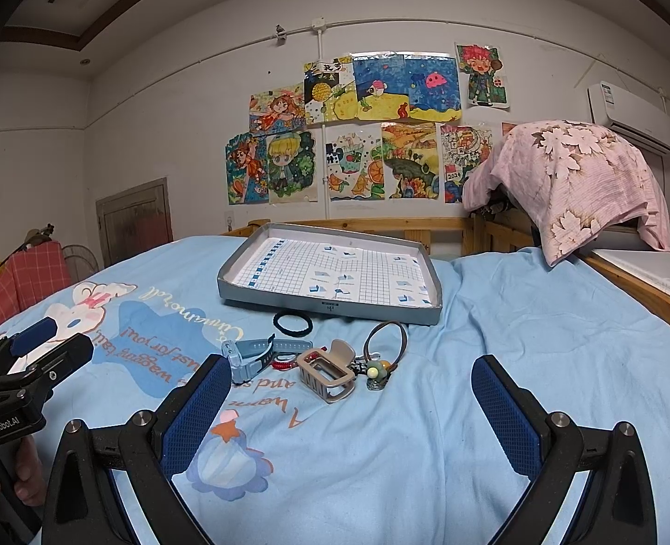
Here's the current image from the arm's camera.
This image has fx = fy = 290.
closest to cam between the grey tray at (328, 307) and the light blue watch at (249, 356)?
the light blue watch
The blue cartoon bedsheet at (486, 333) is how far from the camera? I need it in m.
0.309 metres
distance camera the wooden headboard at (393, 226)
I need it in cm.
127.4 centimetres
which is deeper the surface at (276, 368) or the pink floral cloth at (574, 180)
the pink floral cloth at (574, 180)
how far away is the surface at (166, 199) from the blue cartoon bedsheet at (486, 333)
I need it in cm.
181.4 centimetres
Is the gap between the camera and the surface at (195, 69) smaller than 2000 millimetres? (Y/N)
Y
